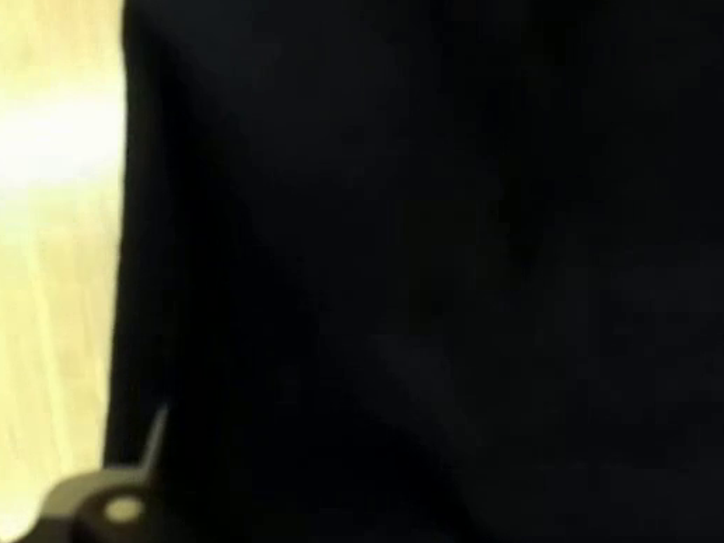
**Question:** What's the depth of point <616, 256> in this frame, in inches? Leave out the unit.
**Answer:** 7.1

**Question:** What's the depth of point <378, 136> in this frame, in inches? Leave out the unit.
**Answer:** 6.8

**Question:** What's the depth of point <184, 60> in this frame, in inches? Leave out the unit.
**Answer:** 6.8

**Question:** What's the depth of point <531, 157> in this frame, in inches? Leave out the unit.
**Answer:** 6.9

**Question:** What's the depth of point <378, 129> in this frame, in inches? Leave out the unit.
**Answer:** 6.8

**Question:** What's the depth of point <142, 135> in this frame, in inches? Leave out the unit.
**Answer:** 7.0

